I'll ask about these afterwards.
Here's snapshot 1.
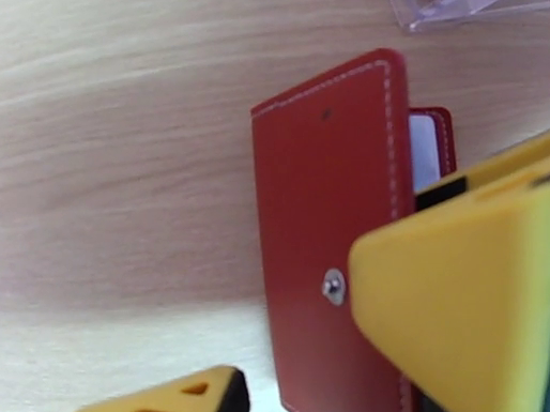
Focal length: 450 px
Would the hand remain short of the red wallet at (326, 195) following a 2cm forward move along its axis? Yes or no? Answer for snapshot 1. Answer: yes
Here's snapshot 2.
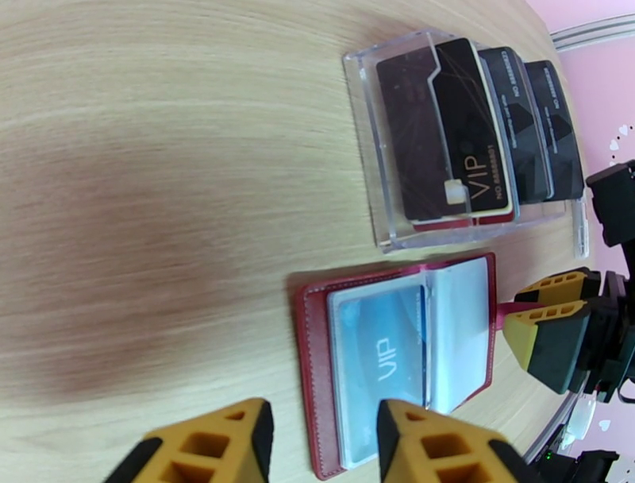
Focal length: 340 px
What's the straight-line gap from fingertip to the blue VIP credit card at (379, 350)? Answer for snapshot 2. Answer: 6.5cm
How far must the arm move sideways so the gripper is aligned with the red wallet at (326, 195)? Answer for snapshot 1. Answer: 0.3cm to the left
